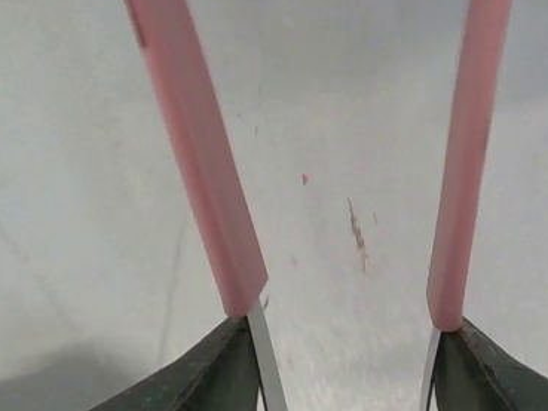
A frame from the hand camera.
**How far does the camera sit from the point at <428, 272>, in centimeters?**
The z-distance from the camera to the point at <428, 272> is 20.2 centimeters.

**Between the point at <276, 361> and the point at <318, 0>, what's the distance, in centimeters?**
Measured in 3D, the distance from the point at <276, 361> to the point at <318, 0> is 12.0 centimeters.

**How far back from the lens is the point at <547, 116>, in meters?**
The range from the camera to the point at <547, 116> is 0.180 meters.

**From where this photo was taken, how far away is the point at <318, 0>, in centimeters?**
The distance from the camera to the point at <318, 0> is 18.7 centimeters.

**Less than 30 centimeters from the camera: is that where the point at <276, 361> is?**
Yes

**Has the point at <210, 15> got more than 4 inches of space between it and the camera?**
Yes

